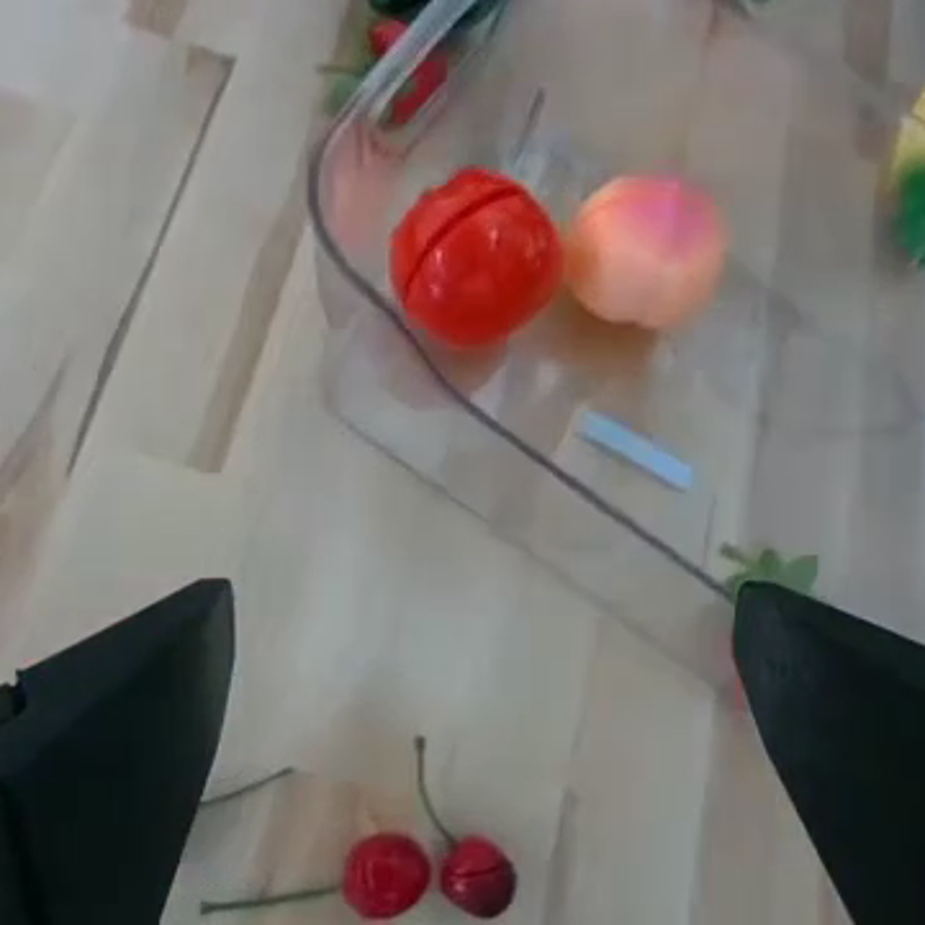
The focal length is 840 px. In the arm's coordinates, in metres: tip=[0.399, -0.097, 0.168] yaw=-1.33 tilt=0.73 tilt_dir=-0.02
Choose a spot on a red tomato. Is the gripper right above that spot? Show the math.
Red tomato: at (476, 242)
Going straight down, the gripper lands at: (329, 707)
Gap right in the image ≈ 0.029 m
Gap up in the image ≈ 0.128 m
Image right, in the arm's axes = (cos(yaw), sin(yaw)) = (cos(-1.33), sin(-1.33)) = (0.238, -0.971)
Image up, in the arm's axes = (-sin(yaw), cos(yaw)) = (0.971, 0.238)
Move = gap right × image right + gap up × image up = 0.029 × (0.238, -0.971) + 0.128 × (0.971, 0.238) = (0.131, 0.002) m
Target = tip + move = (0.399, -0.097) + (0.131, 0.002) = (0.530, -0.095) m
Distance to move = √(0.131² + 0.002²) = 0.131 m
Lined up (within 0.02 m)? 0.131 ≥ 0.02, so no
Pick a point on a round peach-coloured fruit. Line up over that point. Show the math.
Round peach-coloured fruit: at (648, 227)
Going straight down, the gripper lands at: (329, 707)
Gap right in the image ≈ 0.091 m
Gap up in the image ≈ 0.148 m
Image right, in the arm's axes = (cos(yaw), sin(yaw)) = (cos(-1.33), sin(-1.33)) = (0.238, -0.971)
Image up, in the arm's axes = (-sin(yaw), cos(yaw)) = (0.971, 0.238)
Move = gap right × image right + gap up × image up = 0.091 × (0.238, -0.971) + 0.148 × (0.971, 0.238) = (0.165, -0.053) m
Target = tip + move = (0.399, -0.097) + (0.165, -0.053) = (0.564, -0.150) m
Distance to move = √(0.165² + (-0.053)²) = 0.173 m
Already lined up (within 0.02 m)? 0.173 ≥ 0.02, so no
